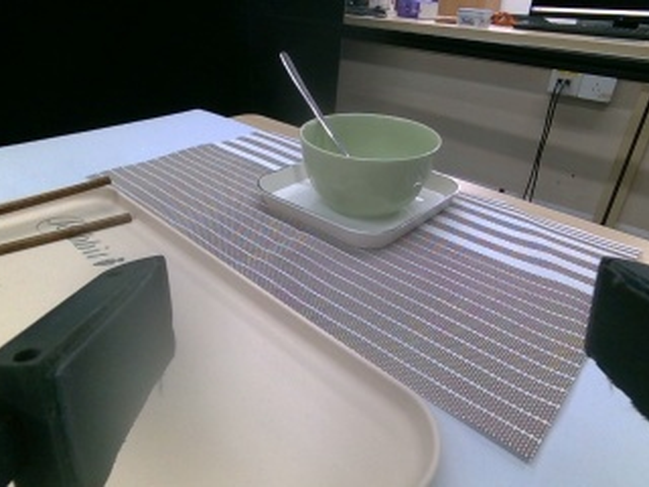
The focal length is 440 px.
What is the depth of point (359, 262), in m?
0.327
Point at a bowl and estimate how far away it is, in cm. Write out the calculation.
Pixel: (368, 183)
Edges: (305, 165), (430, 165)
Apparent size = 430 - 305 = 125 px
Real size: about 10.0 cm
Distance = focal length * real size / apparent size = 440 * 10.0 / 125 = 35.2 cm
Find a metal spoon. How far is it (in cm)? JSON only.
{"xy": [315, 106], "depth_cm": 40.9}
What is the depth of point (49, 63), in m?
0.794
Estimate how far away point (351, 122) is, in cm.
42.1
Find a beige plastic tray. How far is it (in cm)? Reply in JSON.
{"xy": [272, 410], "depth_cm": 20.9}
